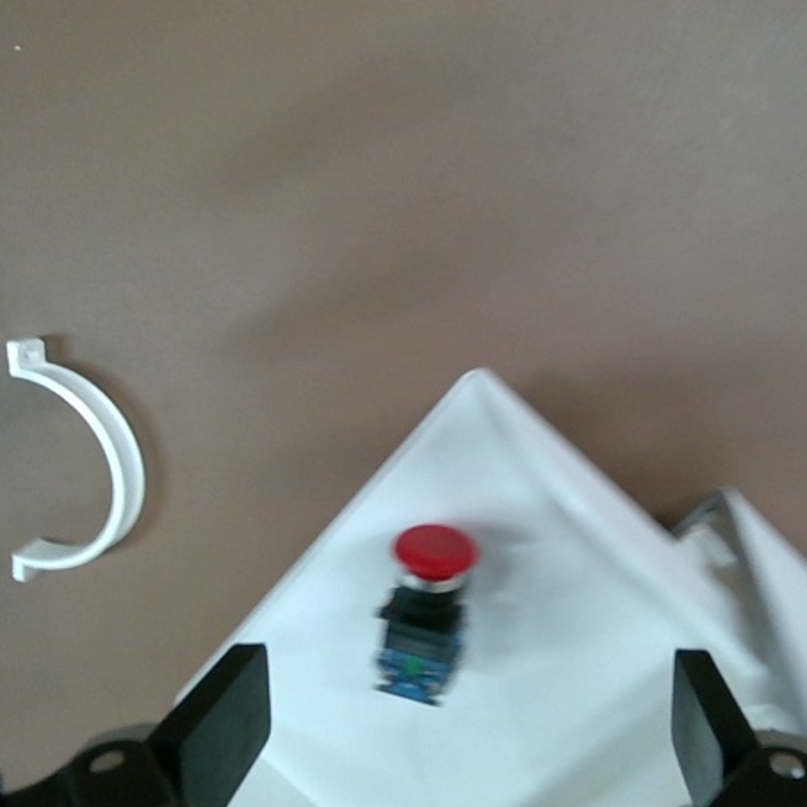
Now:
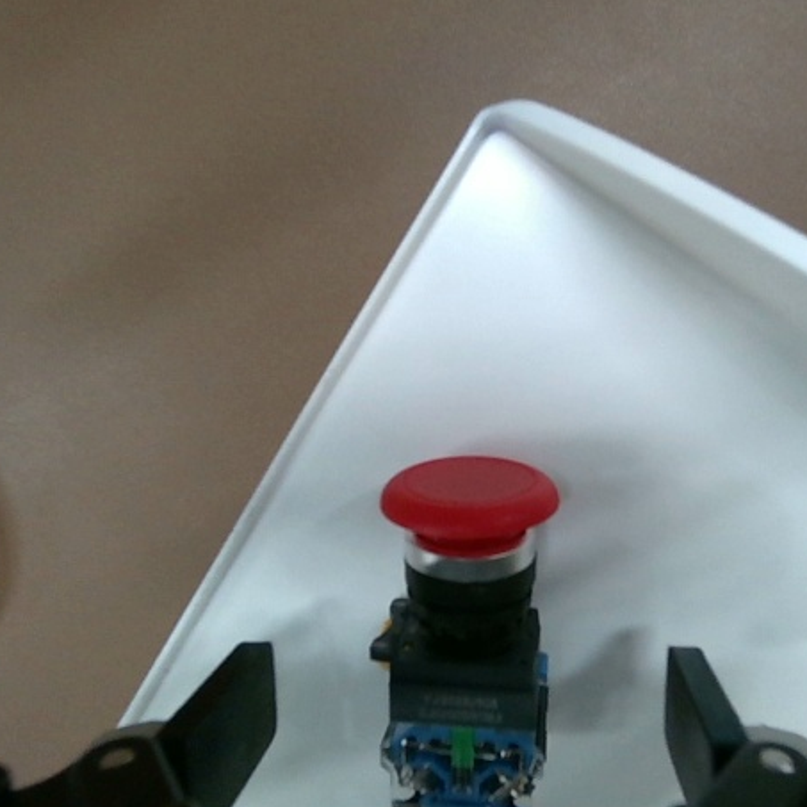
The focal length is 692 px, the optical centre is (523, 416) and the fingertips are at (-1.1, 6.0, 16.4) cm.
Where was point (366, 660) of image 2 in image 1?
[372, 615]
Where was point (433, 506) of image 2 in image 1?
[414, 556]
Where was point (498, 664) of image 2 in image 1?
[437, 631]
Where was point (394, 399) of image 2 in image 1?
[404, 495]
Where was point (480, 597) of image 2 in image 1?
[431, 600]
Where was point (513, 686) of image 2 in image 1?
[443, 643]
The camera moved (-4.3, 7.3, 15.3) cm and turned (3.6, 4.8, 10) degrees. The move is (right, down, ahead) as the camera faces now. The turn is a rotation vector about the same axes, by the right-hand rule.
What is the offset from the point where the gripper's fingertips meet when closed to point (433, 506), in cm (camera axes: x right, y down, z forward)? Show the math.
Same point in image 1: (414, 556)
Lens distortion: small
With the camera's turn undone = (414, 556) rotated by (-3.6, -4.8, -10) degrees = (383, 627)
Parallax in y = 627 - 506 = 121 px
Pixels from centre = 627 - 416 = 211 px
Depth = (focal length × move down - pixels from centre × move ahead) / parallax = (692 × 7.3 - 211 × 15.3) / 121 = (5051.6 - 3228.3) / 121 = 1823.3 / 121 = 15.1 cm
Right of the camera = (x - centre x) × depth / focal length = (433 - 523) × 15.1 / 692 = -2.0 cm
Down from the camera = (y - centre y) × depth / focal length = (506 - 416) × 15.1 / 692 = 2.0 cm
From the fingertips = (right, down, depth) - fingertips = (-2.0, 2.0, 15.1) - (-1.1, 6.0, 16.4) = (-0.9, -4.0, -1.3) cm
Is that point where the fingertips would close? no
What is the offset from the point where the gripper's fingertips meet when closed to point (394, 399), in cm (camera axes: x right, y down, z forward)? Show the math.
Same point in image 1: (404, 495)
Lens distortion: small
With the camera's turn undone = (404, 495) rotated by (-3.6, -4.8, -10) degrees = (362, 566)
Parallax in y = 566 - 399 = 167 px
Pixels from centre = 566 - 416 = 150 px
Depth = (focal length × move down - pixels from centre × move ahead) / parallax = (692 × 7.3 - 150 × 15.3) / 167 = (5051.6 - 2295) / 167 = 2756.6 / 167 = 16.5 cm
Right of the camera = (x - centre x) × depth / focal length = (394 - 523) × 16.5 / 692 = -3.1 cm
Down from the camera = (y - centre y) × depth / focal length = (399 - 416) × 16.5 / 692 = -0.4 cm
From the fingertips = (right, down, depth) - fingertips = (-3.1, -0.4, 16.5) - (-1.1, 6.0, 16.4) = (-2.0, -6.4, 0.1) cm
Is that point where the fingertips would close? no
